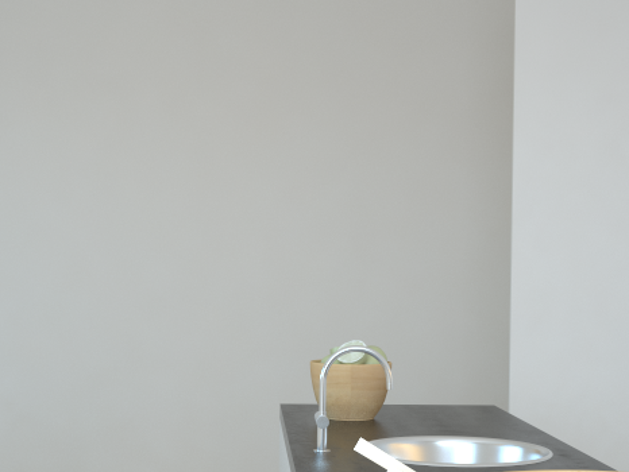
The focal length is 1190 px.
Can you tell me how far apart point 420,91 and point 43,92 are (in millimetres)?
1731

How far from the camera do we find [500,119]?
5.62m

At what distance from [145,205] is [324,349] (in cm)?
106

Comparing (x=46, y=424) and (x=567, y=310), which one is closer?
(x=567, y=310)

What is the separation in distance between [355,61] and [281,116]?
0.43 m

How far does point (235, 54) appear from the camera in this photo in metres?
5.56

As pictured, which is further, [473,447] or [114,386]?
[114,386]

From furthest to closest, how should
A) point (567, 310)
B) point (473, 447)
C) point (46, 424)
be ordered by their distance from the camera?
1. point (46, 424)
2. point (567, 310)
3. point (473, 447)

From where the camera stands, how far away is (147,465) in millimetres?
5476

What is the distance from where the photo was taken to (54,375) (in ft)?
17.9

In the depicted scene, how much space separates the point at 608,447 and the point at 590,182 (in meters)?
0.95

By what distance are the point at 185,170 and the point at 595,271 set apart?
2.10 metres

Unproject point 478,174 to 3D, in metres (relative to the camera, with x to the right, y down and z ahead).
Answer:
(0.77, -0.29, 5.60)

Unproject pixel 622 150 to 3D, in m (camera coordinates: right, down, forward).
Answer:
(1.11, -0.31, 4.26)

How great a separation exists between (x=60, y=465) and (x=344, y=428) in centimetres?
301

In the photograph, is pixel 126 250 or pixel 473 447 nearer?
pixel 473 447

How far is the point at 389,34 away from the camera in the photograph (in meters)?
5.60

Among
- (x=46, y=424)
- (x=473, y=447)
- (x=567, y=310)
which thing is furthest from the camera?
(x=46, y=424)

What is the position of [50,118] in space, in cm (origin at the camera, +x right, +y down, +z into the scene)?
(-120, -54, 551)

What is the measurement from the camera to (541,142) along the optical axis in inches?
167

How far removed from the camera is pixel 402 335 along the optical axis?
18.2 feet

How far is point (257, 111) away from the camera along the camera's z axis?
5.56 m

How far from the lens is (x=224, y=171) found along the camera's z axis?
5.54 meters
